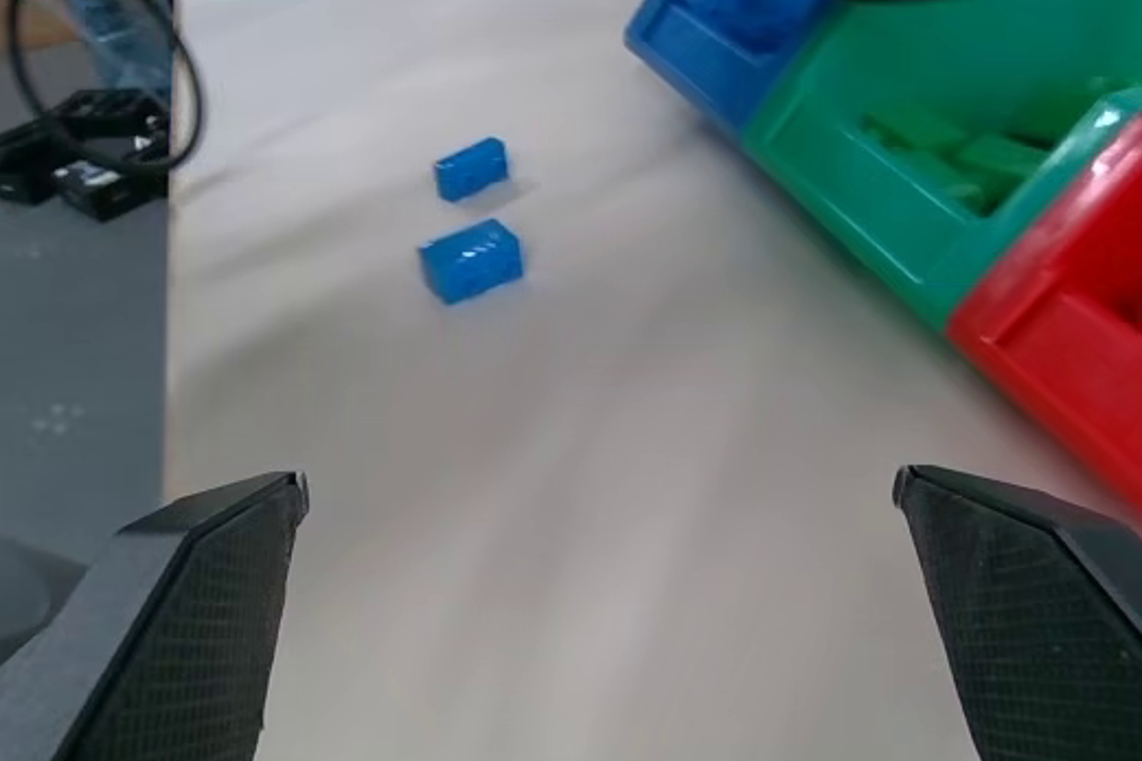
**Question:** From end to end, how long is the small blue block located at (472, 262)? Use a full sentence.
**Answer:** The maximum extent of the small blue block located at (472, 262) is roughly 0.035 m.

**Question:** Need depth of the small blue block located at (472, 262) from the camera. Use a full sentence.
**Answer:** The distance between the lens and the small blue block located at (472, 262) is 0.294 m.

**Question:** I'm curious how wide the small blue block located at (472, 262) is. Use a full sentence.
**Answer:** To fit around the small blue block located at (472, 262), the fingers should spread 0.022 m.

